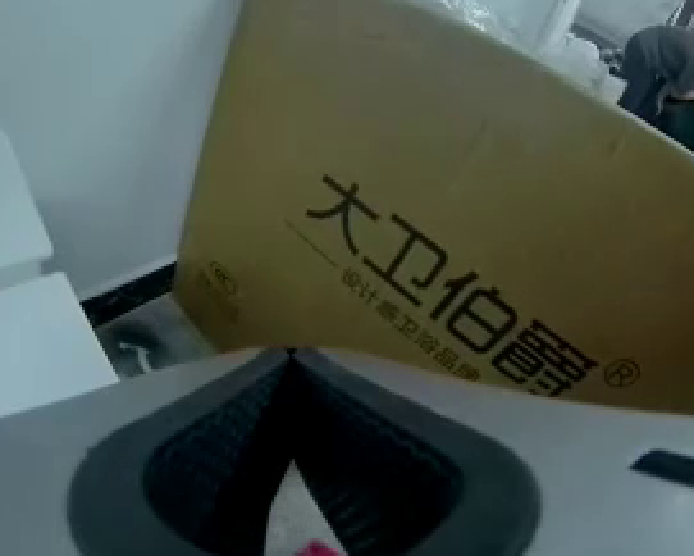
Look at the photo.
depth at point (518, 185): 0.316 meters.
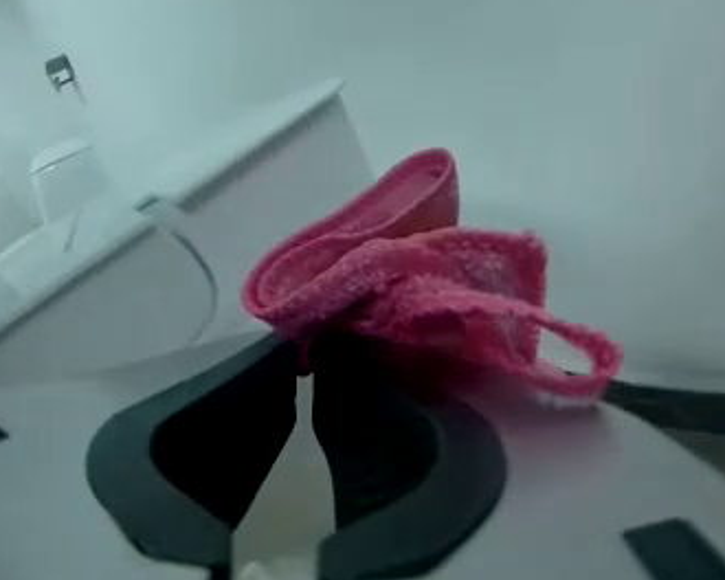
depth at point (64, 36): 0.684 meters.
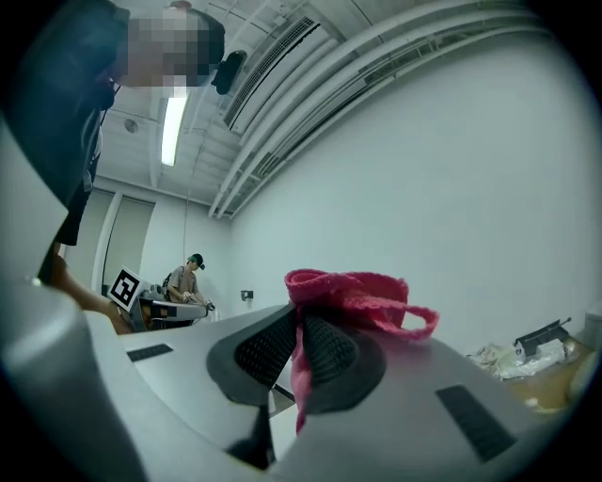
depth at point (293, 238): 1.242 meters.
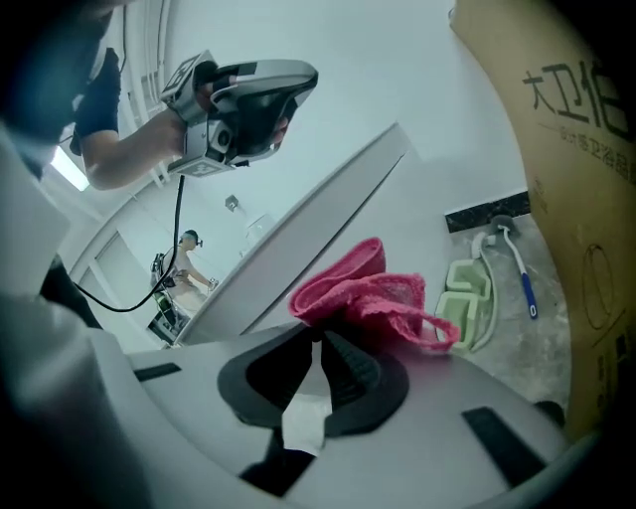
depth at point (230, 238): 2.267 meters.
